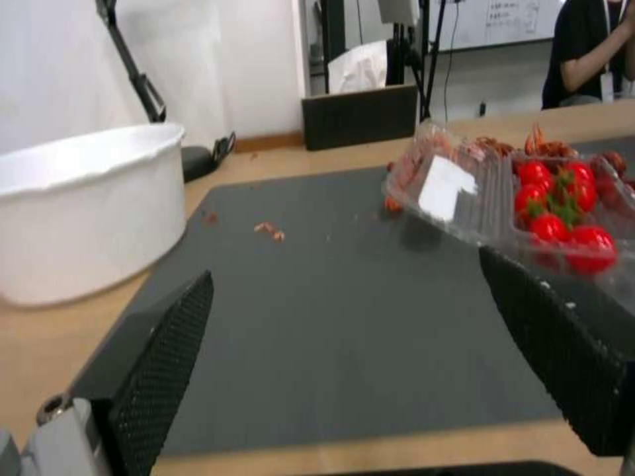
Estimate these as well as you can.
### camera distance: the surface at (448, 100) less than the surface at (338, 400)?
Nope

### So is the surface at (176, 76) further from the camera than 50 inches, would you say?
Nope

### Compute the depth of the surface at (502, 418) in camera coordinates. No need to be exact. Tell me briefly.
The surface at (502, 418) has a depth from the camera of 7 inches.

### Can you tell how far the surface at (159, 183) is from the camera? No need to be exact. Tell me briefly.
Seen from the camera, the surface at (159, 183) lies at a depth of 13 inches.

### Give me the depth of the surface at (509, 280). No need to be exact. Tell me briefly.
From where the picture was taken, the surface at (509, 280) is about 4 inches away.

### Tell me the distance from the viewpoint to the surface at (540, 91). No need to be exact. Tell me briefly.
Seen from the camera, the surface at (540, 91) lies at a depth of 105 inches.

### distance from the surface at (502, 418) to the surface at (159, 183)? No need to be exact. Tell me briefly.
Taking depth into account, the surface at (502, 418) and the surface at (159, 183) are 13 inches apart.

